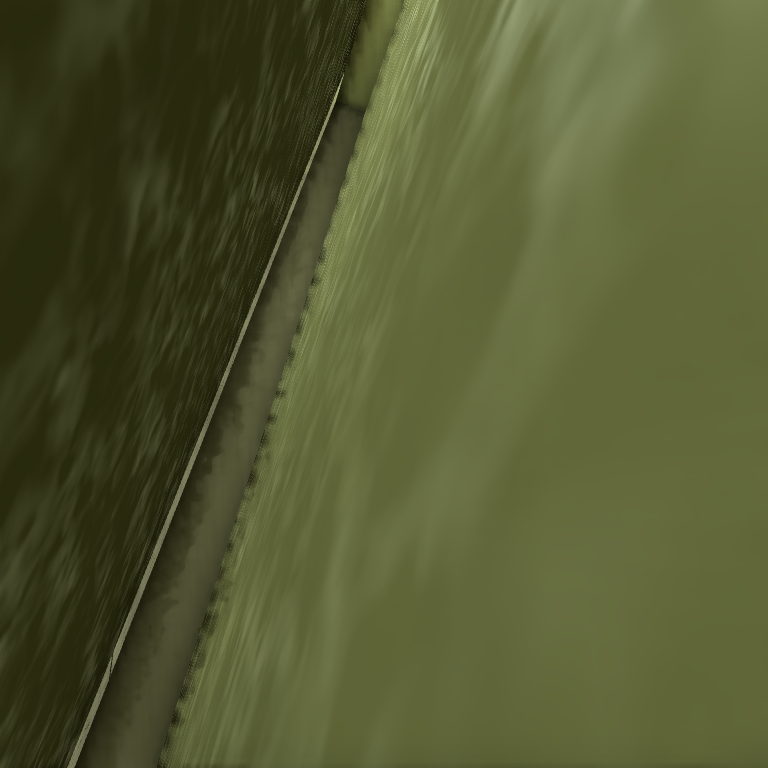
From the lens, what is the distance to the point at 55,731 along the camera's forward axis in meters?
0.575

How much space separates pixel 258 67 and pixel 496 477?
1.528 ft

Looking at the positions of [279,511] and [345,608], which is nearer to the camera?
[345,608]

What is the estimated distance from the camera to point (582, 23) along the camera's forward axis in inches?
3.89

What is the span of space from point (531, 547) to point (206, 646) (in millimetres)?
646

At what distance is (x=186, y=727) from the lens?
0.512 m

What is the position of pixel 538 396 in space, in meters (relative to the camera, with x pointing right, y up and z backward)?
(0.016, -0.001, -0.070)

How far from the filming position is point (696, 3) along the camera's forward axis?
64mm

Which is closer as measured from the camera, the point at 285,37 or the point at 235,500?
the point at 285,37

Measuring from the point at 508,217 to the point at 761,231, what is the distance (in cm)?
6.2

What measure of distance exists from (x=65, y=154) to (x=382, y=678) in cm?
17.1

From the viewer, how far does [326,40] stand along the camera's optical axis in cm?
97.4

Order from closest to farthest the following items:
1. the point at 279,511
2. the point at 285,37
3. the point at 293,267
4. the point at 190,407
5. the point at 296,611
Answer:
1. the point at 296,611
2. the point at 279,511
3. the point at 285,37
4. the point at 190,407
5. the point at 293,267

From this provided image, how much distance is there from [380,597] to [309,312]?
0.850m

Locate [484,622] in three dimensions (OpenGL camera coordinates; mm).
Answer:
(10, -23, -65)

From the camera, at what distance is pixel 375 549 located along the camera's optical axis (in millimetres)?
116

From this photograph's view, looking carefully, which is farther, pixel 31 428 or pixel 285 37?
pixel 285 37

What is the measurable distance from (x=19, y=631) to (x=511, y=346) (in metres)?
0.335

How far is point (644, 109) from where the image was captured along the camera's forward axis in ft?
0.222

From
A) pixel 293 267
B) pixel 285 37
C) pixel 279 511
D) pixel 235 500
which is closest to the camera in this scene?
pixel 279 511

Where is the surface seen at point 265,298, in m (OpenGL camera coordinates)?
(-0.265, 0.192, -1.510)

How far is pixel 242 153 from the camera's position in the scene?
1.731 ft

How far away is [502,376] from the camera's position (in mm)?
82
